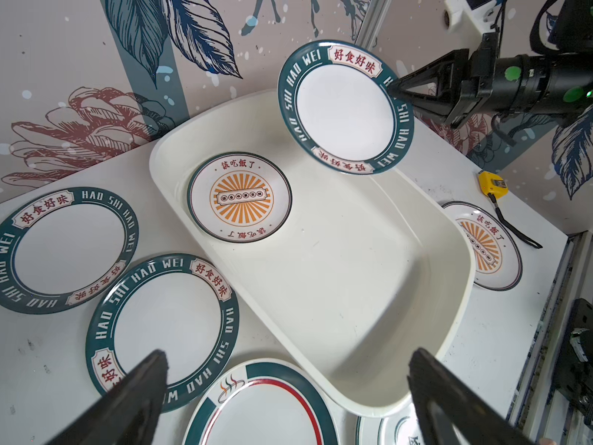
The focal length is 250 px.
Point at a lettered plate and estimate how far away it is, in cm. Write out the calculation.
Pixel: (169, 308)
Edge pixels: (96, 310), (232, 348)
Apparent size = sqrt((232 - 96)^2 + (348 - 310)^2) = 141 px
Physical size ≈ 17.9 cm
Distance = focal length * physical size / apparent size = 250 * 17.9 / 141 = 31.7 cm
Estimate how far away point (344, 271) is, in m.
0.420
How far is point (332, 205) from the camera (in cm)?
48.2
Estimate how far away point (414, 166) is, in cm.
58.6
